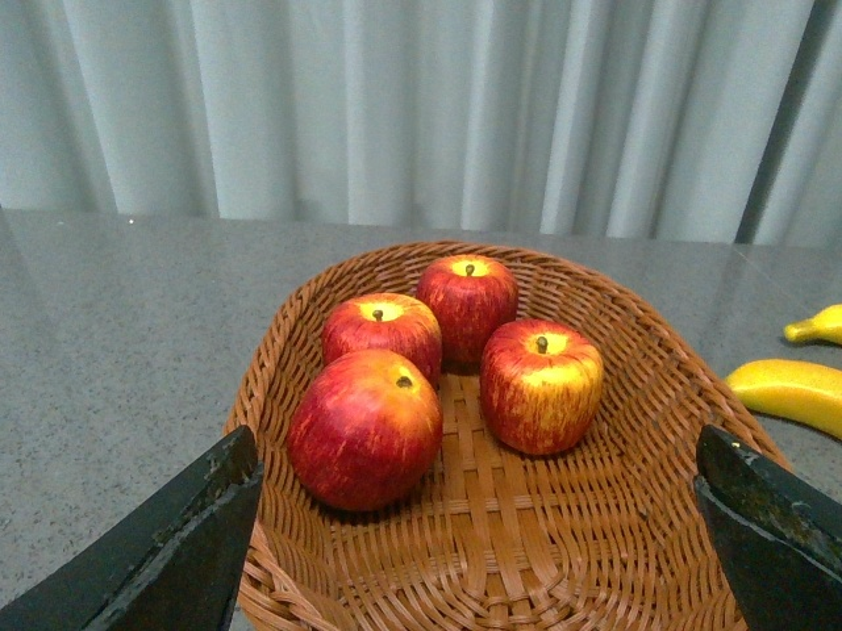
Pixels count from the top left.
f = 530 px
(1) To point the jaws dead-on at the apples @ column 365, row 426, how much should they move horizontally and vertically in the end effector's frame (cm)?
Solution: In the tool frame, pointing the fingers straight at the apples @ column 365, row 426 calls for a shift of 3.2cm left and 7.9cm down.
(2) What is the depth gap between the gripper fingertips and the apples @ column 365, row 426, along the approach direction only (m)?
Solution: The remaining forward travel before the fingers are even with the apples @ column 365, row 426 is 0.093m.
